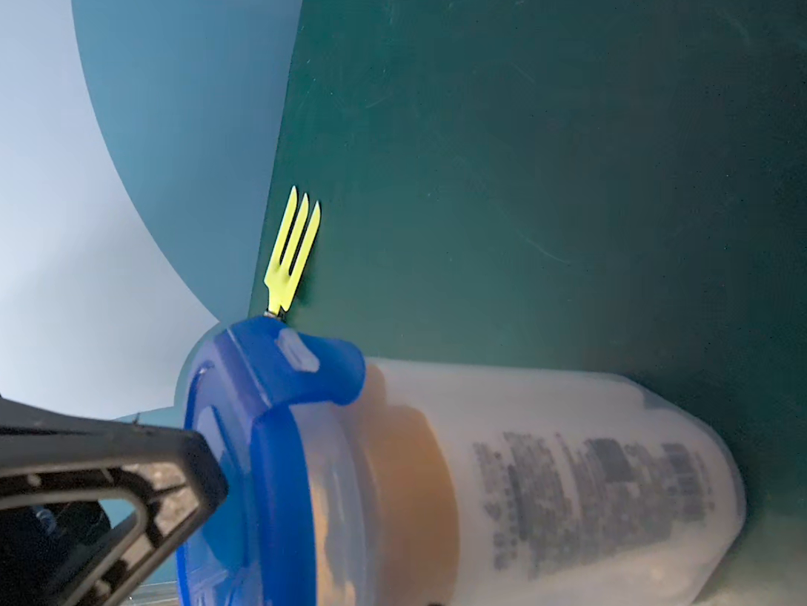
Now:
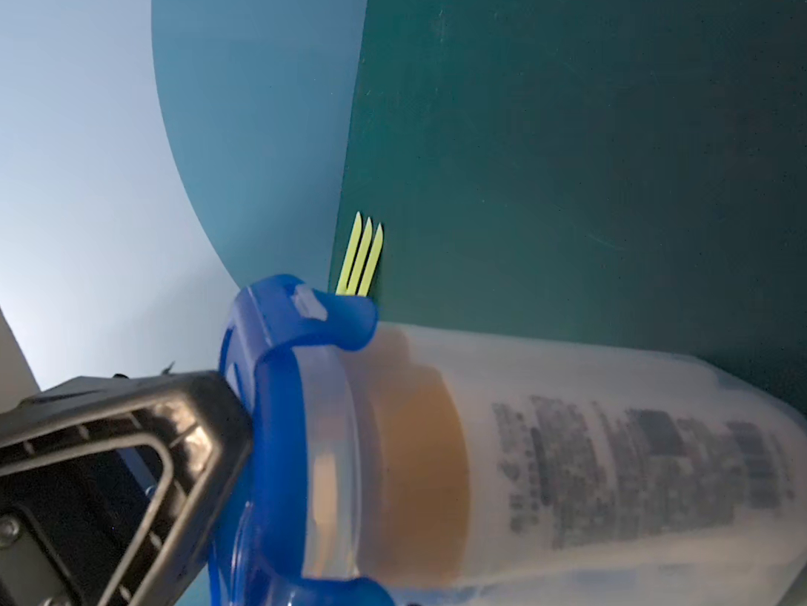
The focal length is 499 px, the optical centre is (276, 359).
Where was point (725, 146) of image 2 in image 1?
[668, 179]
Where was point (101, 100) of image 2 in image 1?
[9, 34]
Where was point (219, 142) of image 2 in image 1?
[145, 96]
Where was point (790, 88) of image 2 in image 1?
[730, 134]
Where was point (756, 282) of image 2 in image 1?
[686, 309]
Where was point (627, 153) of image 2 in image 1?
[575, 170]
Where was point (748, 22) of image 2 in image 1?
[697, 64]
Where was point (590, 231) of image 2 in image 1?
[534, 241]
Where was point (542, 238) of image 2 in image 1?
[486, 241]
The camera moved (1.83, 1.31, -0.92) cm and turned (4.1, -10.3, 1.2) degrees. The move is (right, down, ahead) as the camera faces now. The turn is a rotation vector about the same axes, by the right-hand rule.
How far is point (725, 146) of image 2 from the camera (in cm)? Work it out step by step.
In image 1: (668, 179)
Lens distortion: small, but non-square pixels can throw off triangulation
Estimated depth ≈ 14.9 cm
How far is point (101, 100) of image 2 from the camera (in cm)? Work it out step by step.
In image 1: (9, 34)
Lens distortion: small, but non-square pixels can throw off triangulation
Estimated depth ≈ 49.8 cm
